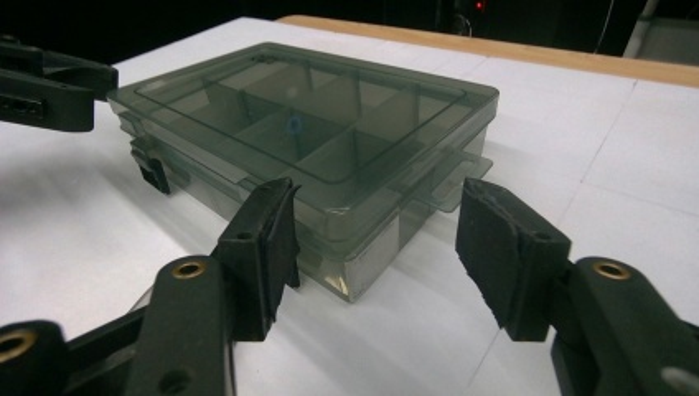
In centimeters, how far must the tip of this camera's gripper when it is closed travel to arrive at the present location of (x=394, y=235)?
4.6

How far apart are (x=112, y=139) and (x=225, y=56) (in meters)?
0.117

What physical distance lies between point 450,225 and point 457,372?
7.4 centimetres

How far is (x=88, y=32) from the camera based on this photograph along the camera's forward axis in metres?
0.640

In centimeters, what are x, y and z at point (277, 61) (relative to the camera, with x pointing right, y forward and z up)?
(-5.3, 26.5, 10.1)

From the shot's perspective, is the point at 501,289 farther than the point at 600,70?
No

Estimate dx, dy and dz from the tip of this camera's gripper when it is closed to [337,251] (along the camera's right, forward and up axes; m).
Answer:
(-0.013, 0.017, -0.013)

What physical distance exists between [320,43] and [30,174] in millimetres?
308

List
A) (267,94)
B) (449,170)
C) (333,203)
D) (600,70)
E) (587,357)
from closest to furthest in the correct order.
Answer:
(587,357)
(333,203)
(449,170)
(267,94)
(600,70)

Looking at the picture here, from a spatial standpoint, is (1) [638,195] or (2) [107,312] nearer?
(2) [107,312]

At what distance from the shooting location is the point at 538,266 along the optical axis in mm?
72

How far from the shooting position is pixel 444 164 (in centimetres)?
16.5

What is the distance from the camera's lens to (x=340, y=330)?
145 millimetres

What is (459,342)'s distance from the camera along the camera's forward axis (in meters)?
0.136

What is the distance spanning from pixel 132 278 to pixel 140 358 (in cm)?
15.2

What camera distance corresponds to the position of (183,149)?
6.99 inches

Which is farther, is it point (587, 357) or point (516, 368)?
point (516, 368)

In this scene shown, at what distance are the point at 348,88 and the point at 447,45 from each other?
24.2 cm

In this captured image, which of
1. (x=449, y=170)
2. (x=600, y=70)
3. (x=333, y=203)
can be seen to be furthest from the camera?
(x=600, y=70)

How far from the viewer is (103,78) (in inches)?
9.00

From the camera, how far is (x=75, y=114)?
18.4 centimetres

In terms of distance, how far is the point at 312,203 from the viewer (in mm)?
122

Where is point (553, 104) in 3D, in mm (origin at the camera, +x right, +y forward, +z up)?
(151, 263, 69)

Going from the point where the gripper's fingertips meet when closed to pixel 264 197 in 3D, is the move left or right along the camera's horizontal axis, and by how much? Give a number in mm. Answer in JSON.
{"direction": "left", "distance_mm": 30}

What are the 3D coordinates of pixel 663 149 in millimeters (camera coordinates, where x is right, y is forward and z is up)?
(187, 211, 29)

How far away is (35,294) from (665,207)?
315mm

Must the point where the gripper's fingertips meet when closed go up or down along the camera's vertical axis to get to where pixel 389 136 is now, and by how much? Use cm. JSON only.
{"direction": "up", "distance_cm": 3.6}
